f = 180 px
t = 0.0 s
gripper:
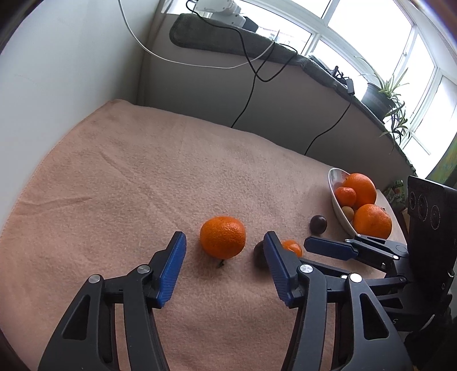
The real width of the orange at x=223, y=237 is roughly 0.037 m.
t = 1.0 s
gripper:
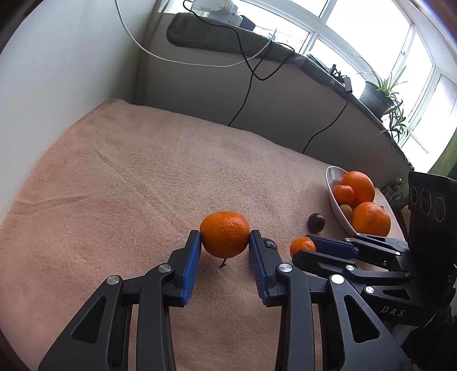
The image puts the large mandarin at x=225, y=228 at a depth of 0.116 m.
